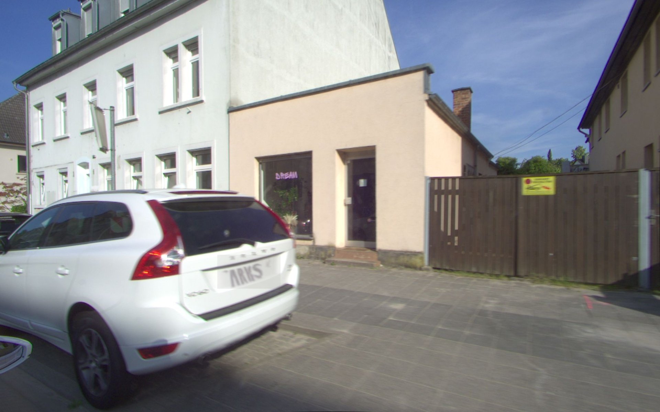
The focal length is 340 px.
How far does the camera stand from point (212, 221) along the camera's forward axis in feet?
9.20

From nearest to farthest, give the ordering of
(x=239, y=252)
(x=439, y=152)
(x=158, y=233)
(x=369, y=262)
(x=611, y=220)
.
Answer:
(x=158, y=233), (x=239, y=252), (x=611, y=220), (x=369, y=262), (x=439, y=152)

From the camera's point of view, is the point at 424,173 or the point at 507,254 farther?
the point at 424,173

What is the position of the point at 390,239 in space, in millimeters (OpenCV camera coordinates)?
(1243, 546, 7013)

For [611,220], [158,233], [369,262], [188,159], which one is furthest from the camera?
[188,159]

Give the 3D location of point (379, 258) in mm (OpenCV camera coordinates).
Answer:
(1034, 928, 7087)

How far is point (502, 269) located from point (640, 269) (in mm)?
1851

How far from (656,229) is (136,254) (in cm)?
656

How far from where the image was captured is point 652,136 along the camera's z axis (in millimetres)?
9291

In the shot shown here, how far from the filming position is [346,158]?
793cm

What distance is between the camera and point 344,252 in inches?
295

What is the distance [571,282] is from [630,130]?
9665mm

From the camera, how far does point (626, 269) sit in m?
5.05

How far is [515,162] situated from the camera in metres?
28.8

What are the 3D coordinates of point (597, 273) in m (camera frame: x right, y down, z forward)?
(4.39, 0.97, 5.53)

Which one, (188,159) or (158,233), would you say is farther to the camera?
(188,159)

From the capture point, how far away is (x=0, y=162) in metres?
26.8

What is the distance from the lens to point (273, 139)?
865 cm

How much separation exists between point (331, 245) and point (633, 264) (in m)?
5.24

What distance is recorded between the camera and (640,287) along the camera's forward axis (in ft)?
16.4

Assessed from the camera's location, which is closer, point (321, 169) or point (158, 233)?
point (158, 233)

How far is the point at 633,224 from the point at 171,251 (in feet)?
20.4

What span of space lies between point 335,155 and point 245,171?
2.86 m
